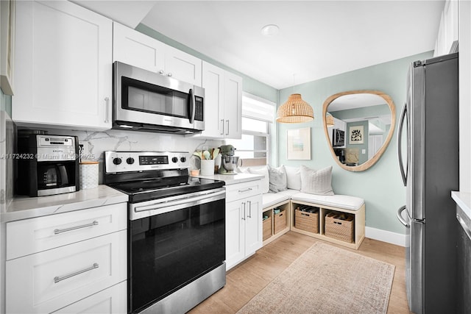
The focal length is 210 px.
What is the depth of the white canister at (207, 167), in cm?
242.6
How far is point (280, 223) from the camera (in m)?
3.11
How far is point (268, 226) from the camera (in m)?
2.87
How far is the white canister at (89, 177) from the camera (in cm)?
155.1
